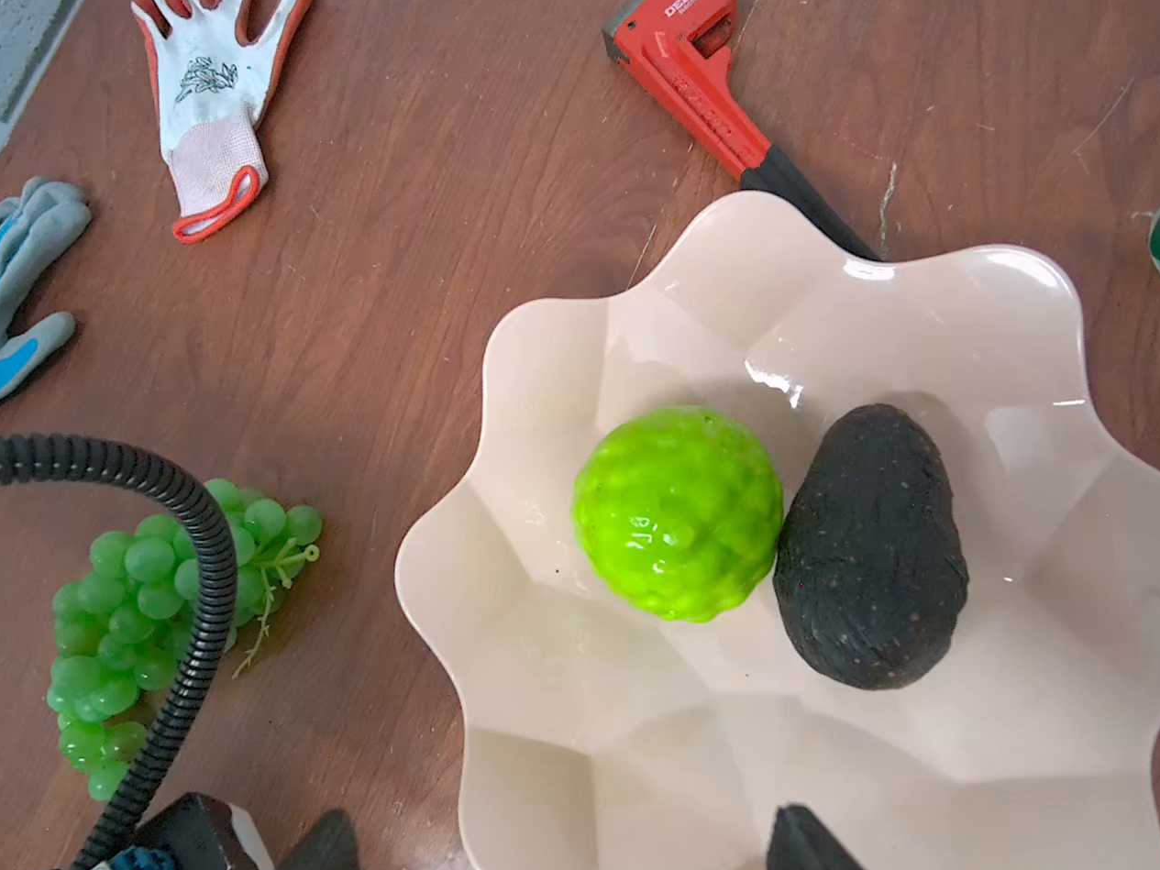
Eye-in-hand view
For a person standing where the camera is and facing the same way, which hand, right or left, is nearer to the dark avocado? right
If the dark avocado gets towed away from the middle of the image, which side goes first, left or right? right
